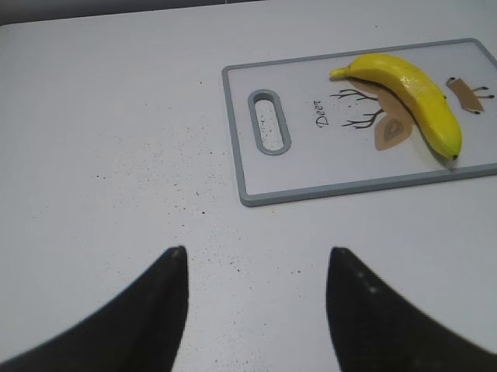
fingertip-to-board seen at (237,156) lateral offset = Left by 0.8 in
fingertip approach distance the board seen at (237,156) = 12.2 in
